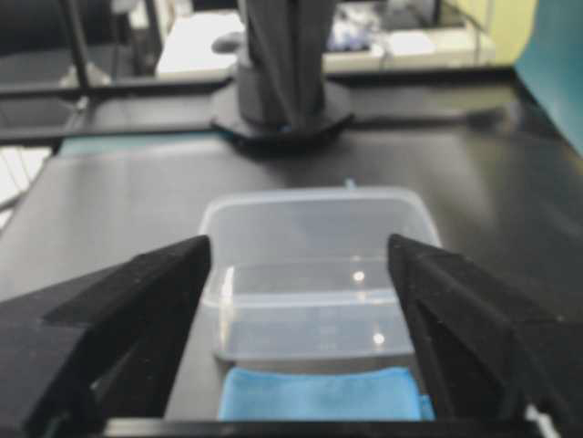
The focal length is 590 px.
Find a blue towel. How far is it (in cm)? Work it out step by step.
Location: (385, 394)
Endpoints: (222, 394), (419, 394)
Span in the image = 419 - 222 = 197 px
True span ≈ 14.3 cm
Distance = focal length · true span / span in the image = 590 · 14.3 / 197 = 42.8 cm
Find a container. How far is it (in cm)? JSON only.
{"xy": [296, 298], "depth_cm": 44.6}
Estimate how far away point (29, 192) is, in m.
0.706
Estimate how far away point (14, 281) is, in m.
0.587
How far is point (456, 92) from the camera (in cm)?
86.4
